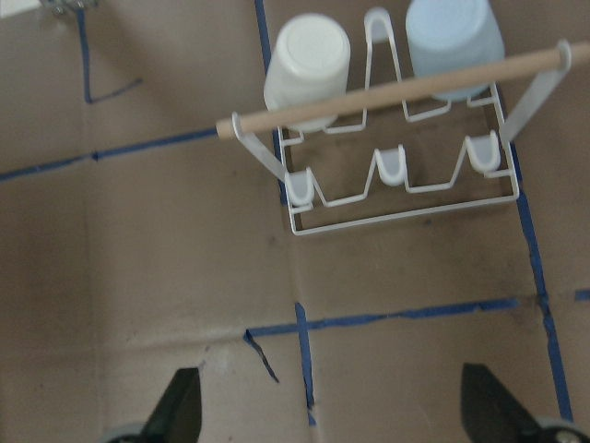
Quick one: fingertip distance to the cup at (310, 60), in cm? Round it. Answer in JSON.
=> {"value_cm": 27}
